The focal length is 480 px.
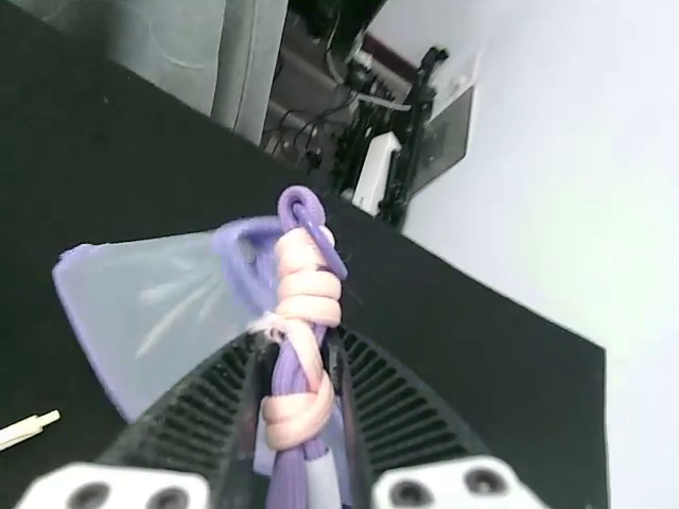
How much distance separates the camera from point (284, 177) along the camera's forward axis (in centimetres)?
44.2

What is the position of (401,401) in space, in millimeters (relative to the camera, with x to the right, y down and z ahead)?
(13, 29, 93)

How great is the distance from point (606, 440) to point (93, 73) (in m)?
0.594

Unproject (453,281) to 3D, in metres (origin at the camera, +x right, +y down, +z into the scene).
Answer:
(0.120, 0.032, 0.481)

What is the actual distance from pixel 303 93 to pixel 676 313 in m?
1.305

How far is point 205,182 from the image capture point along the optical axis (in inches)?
15.97

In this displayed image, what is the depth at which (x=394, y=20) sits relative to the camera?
183.6 centimetres

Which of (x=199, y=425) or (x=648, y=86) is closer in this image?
(x=199, y=425)

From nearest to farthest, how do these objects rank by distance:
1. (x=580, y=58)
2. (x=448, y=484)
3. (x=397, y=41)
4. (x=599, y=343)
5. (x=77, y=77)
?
1. (x=448, y=484)
2. (x=77, y=77)
3. (x=599, y=343)
4. (x=580, y=58)
5. (x=397, y=41)

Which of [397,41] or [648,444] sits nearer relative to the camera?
[648,444]

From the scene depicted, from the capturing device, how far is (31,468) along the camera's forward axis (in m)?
0.285

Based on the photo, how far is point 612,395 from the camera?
1.747 feet

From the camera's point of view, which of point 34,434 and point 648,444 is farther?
point 648,444

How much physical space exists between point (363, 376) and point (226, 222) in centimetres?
32.0

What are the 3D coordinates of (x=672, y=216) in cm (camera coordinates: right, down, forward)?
(39.9, -3.9, 56.8)

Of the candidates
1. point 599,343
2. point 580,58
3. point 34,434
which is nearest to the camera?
point 34,434

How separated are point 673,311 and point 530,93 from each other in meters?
0.567

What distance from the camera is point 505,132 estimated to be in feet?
3.197

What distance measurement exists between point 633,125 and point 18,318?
2.474 feet

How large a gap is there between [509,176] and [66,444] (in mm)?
809

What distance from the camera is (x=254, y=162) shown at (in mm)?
434

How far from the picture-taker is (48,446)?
29.3cm

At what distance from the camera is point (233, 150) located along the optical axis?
16.96 inches
